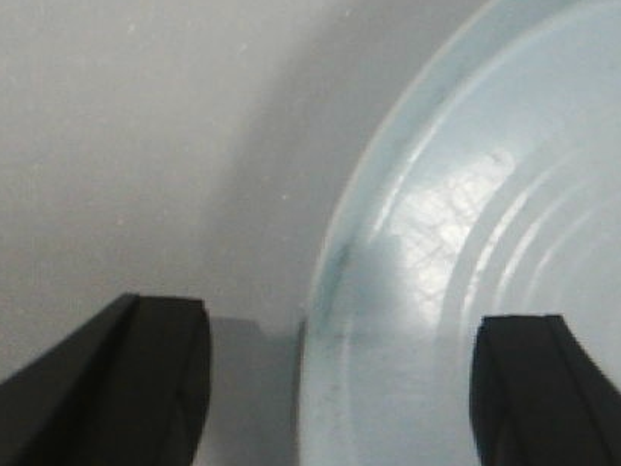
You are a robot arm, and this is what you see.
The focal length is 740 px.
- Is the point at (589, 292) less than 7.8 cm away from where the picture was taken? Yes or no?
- no
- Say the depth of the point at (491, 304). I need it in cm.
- 16.7 cm
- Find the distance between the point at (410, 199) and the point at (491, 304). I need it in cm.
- 3.1 cm
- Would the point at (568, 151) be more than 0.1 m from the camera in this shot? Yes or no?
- yes
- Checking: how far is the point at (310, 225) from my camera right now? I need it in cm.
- 15.4 cm
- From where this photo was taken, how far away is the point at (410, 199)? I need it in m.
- 0.158 m
